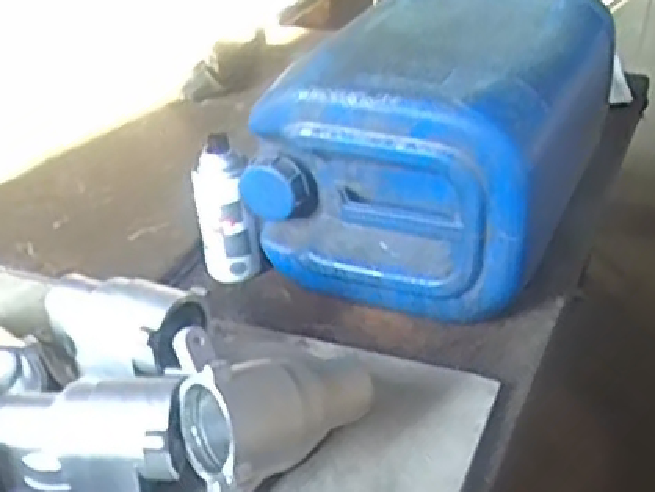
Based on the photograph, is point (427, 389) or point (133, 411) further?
point (427, 389)

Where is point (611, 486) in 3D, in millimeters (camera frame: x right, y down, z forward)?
(430, 364, 1304)

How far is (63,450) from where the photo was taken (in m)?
0.63

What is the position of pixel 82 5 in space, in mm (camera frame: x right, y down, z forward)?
(-698, -686, 2557)

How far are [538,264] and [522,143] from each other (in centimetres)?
17.6

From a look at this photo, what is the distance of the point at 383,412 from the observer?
2.419 feet

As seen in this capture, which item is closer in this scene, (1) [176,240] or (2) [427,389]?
(2) [427,389]

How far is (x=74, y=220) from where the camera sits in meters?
1.04

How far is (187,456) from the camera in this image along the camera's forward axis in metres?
0.62

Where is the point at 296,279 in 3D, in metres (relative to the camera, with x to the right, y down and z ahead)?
(-0.032, 0.035, 0.925)

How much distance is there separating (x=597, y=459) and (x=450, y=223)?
0.69m

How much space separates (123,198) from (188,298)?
0.40m

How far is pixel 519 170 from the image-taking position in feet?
2.48

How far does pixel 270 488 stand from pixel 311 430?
86 millimetres

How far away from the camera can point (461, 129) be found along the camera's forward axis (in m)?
0.74

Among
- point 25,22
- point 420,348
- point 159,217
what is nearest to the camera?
point 420,348

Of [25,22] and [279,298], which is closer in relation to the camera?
[279,298]

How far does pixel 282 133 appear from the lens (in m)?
0.82

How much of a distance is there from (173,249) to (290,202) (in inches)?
7.77

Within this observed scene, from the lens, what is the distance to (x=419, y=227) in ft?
2.73

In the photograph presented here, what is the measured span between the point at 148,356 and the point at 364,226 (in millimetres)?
260

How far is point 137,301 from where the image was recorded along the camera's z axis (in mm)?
733

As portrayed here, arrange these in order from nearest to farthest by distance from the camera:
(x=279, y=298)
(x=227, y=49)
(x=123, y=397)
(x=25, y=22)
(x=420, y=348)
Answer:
(x=123, y=397) → (x=420, y=348) → (x=279, y=298) → (x=227, y=49) → (x=25, y=22)
